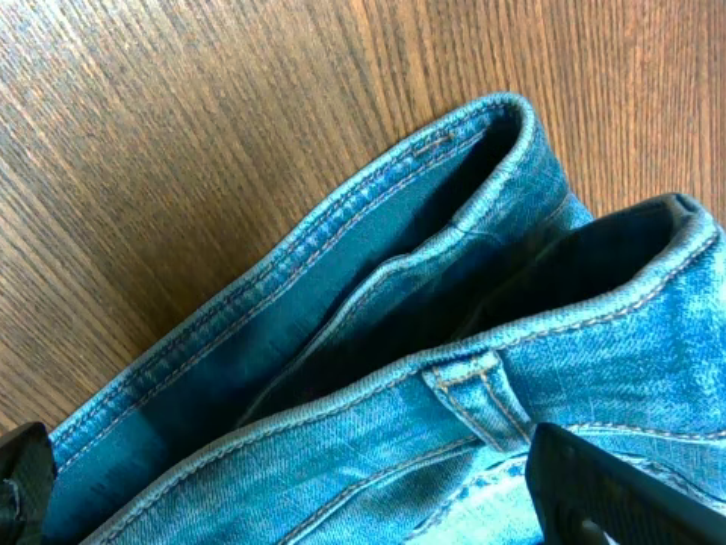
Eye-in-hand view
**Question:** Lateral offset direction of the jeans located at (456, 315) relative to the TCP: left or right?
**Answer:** Right.

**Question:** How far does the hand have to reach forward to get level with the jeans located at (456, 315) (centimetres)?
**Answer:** 4.2 cm.

